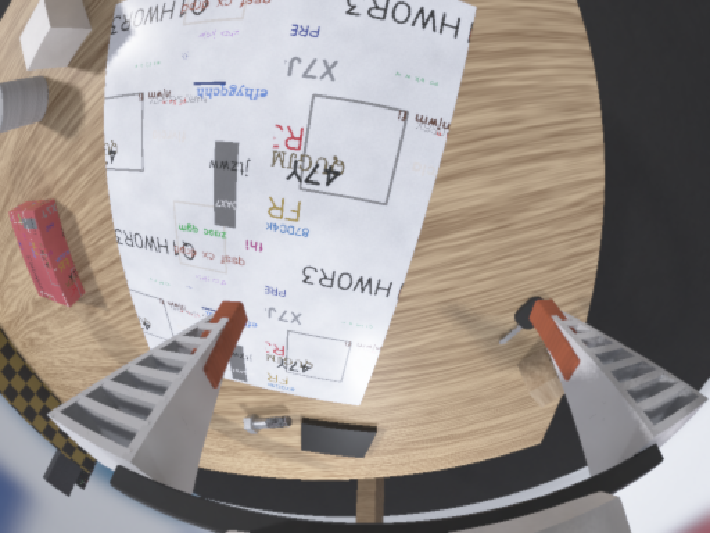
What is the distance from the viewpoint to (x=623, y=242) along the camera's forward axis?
822 mm

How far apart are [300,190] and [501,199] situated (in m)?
0.11

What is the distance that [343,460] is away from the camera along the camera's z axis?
31.7cm

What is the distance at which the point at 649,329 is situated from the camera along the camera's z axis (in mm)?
1072

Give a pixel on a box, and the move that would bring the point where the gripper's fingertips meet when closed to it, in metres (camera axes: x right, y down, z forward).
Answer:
[46,251], offset (-0.276, -0.028, 0.052)

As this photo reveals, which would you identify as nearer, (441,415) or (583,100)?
(583,100)

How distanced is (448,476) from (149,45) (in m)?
2.92

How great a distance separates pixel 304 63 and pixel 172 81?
0.248 feet

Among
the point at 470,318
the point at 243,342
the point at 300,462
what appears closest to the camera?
the point at 470,318

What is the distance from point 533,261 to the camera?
0.16 meters

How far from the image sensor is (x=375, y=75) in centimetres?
11.4

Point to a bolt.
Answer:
(258, 422)

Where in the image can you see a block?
(541, 378)

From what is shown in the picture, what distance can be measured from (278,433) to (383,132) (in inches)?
12.51

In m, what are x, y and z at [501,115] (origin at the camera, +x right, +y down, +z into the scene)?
(0.073, -0.075, 0.118)

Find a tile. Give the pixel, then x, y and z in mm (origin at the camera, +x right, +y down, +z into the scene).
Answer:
(336,437), at (-20, 179, 265)

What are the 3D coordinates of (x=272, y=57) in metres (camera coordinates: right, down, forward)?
(-0.040, -0.100, 0.109)

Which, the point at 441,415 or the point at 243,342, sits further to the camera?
the point at 441,415

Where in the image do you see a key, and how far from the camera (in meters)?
(522, 319), 0.179 meters

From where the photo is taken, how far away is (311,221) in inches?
6.04

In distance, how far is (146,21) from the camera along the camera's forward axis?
90 millimetres

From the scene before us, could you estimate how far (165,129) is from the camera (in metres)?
0.13
